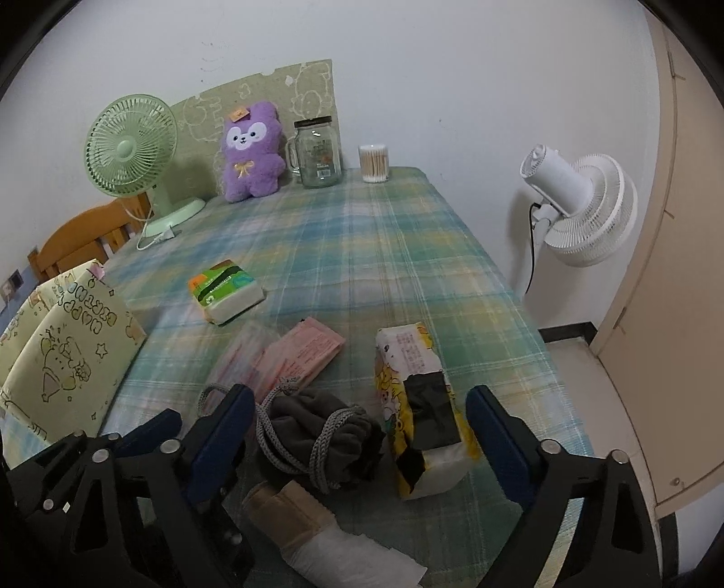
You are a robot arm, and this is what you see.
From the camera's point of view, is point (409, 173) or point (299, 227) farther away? Point (409, 173)
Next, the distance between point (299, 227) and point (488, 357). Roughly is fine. 29 centimetres
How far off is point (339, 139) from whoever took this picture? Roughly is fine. 53 centimetres
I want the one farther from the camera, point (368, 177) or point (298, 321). Point (368, 177)
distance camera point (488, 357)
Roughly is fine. 17 centimetres
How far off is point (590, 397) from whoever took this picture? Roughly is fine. 79 centimetres
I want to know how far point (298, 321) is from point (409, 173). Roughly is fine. 46 centimetres
